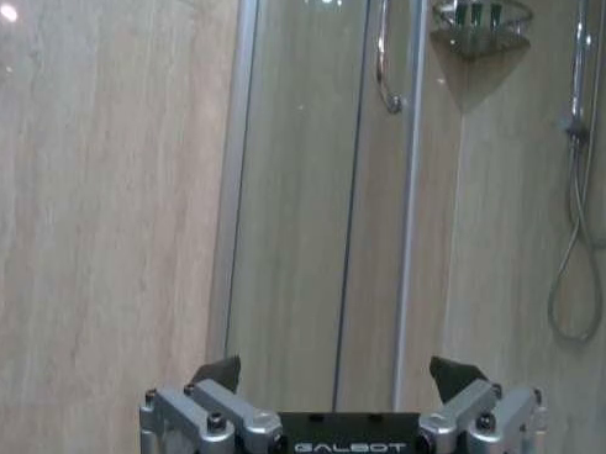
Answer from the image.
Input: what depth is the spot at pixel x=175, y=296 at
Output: 80.4 cm from the camera.
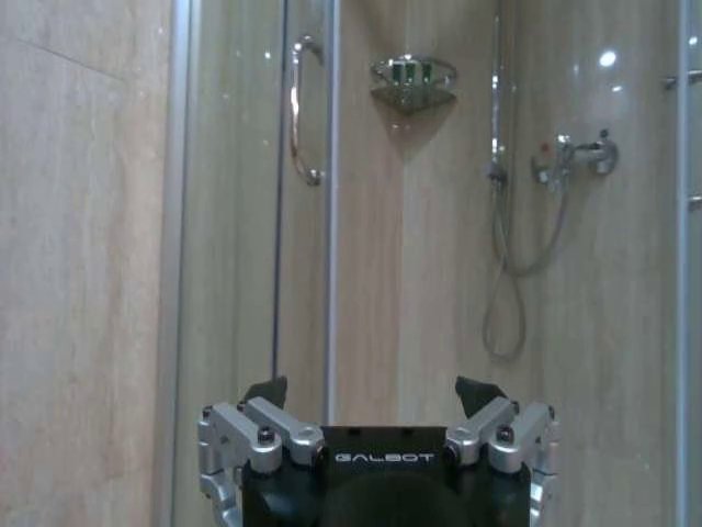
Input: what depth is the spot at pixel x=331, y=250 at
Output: 49.0 cm from the camera.
